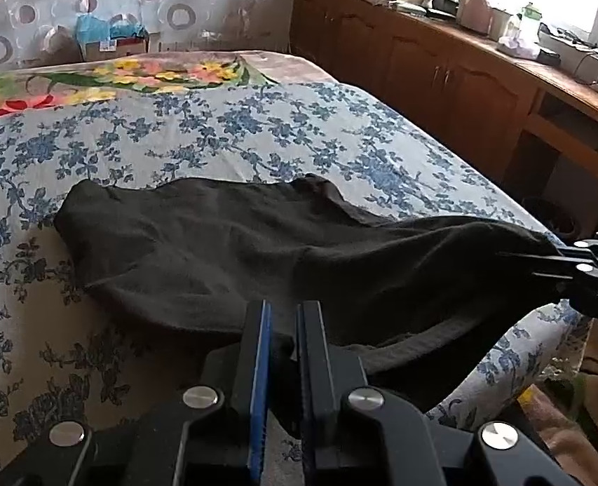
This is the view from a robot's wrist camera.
Question: the depth at the spot at pixel (208, 141)?
(A) 21.4 centimeters
(B) 44.9 centimeters
Answer: (B) 44.9 centimeters

Question: Is the spot at pixel (406, 147) nearer to the camera than the spot at pixel (291, 85), or the other way round?
(A) the spot at pixel (291, 85)
(B) the spot at pixel (406, 147)
Answer: (B) the spot at pixel (406, 147)

Question: Depth of the spot at pixel (144, 378) from the viewer?
(A) 5.2 centimeters
(B) 2.5 centimeters
(C) 10.9 centimeters
(D) 23.1 centimeters
Answer: (D) 23.1 centimeters

Question: What's the camera's distance to the spot at pixel (233, 109)?
(A) 27.5 centimeters
(B) 52.1 centimeters
(C) 14.5 centimeters
Answer: (B) 52.1 centimeters

Question: Estimate the camera's range to the spot at pixel (423, 448).
(A) 6.4 centimeters
(B) 54.3 centimeters
(C) 26.5 centimeters
(D) 13.0 centimeters
Answer: (A) 6.4 centimeters

Question: How much distance separates the camera from the spot at pixel (18, 421)?
(A) 9.1 centimeters
(B) 18.9 centimeters
Answer: (B) 18.9 centimeters

Question: Can you measure the spot at pixel (144, 378) to the spot at pixel (233, 109)?
(A) 37.9 centimeters
(B) 9.1 centimeters
(C) 18.5 centimeters
Answer: (A) 37.9 centimeters

